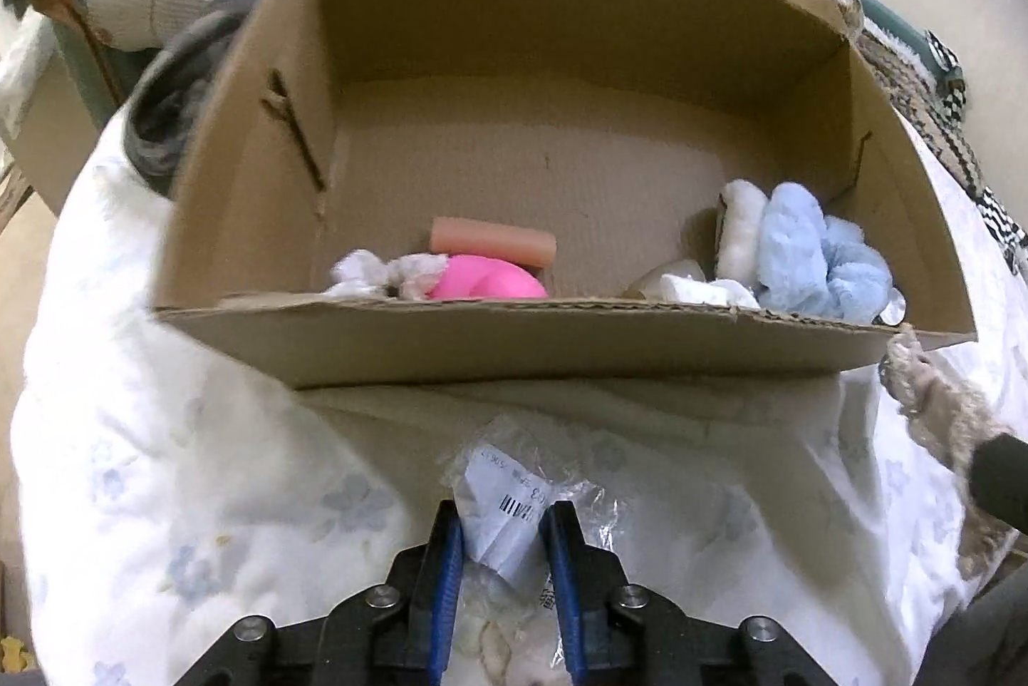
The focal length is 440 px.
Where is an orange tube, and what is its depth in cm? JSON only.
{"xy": [452, 235], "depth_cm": 16.5}
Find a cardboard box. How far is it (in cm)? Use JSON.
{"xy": [579, 84], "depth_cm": 20.7}
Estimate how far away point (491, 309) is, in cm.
7.7
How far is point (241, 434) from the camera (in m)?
0.142
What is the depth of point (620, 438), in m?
0.157
